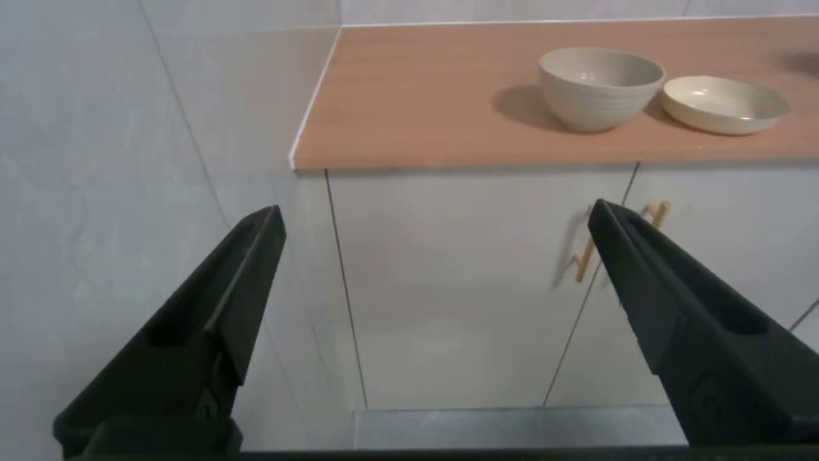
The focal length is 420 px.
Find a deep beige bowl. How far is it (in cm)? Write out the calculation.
Location: (599, 87)
Edge pixels: (540, 90), (659, 90)
Size in pixels = 659 − 540 = 119 px
Real size ≈ 13.1 cm
Distance from the camera = focal length × real size ÷ size in pixels = 420 × 13.1 ÷ 119 = 46.2 cm
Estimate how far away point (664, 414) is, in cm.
97.7
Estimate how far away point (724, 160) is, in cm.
50.1
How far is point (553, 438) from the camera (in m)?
0.948
